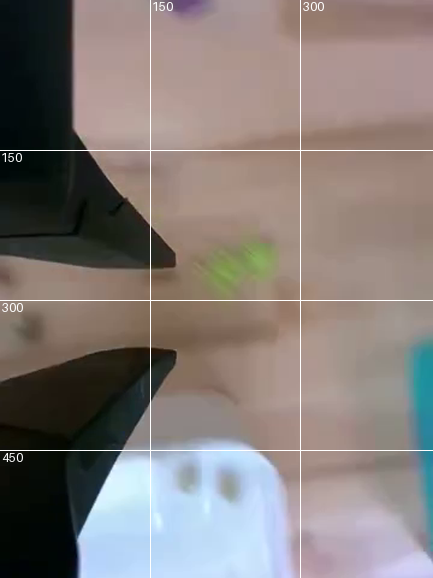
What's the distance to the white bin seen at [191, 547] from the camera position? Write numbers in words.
twenty-five centimetres

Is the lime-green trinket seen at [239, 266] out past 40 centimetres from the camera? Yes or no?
no

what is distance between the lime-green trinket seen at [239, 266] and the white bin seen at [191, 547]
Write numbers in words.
eighteen centimetres

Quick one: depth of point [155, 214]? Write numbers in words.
twenty-three centimetres

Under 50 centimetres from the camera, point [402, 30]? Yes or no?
yes

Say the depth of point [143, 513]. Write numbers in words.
twenty-five centimetres

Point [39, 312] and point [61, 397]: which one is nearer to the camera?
point [61, 397]

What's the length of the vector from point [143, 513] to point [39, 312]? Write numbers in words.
fourteen centimetres

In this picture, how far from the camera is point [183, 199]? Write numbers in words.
twenty-three centimetres

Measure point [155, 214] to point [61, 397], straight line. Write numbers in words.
seventeen centimetres

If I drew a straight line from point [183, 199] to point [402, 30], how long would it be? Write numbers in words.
seventeen centimetres

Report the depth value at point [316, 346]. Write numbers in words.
twenty-five centimetres

